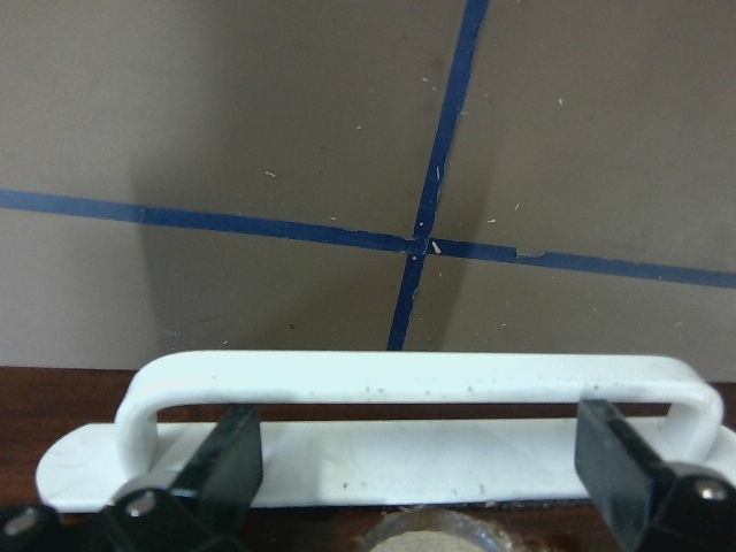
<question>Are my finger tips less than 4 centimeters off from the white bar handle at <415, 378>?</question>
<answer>yes</answer>
